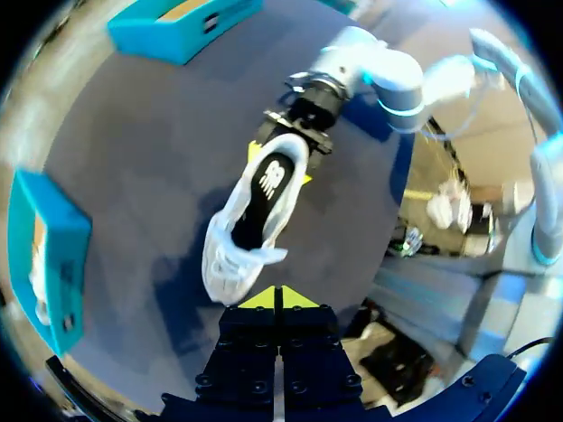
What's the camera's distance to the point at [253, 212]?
roughly 0.316 m
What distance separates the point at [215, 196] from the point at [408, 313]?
roughly 0.729 m
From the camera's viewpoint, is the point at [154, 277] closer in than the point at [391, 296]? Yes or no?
yes
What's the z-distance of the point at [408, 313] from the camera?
roughly 0.512 m
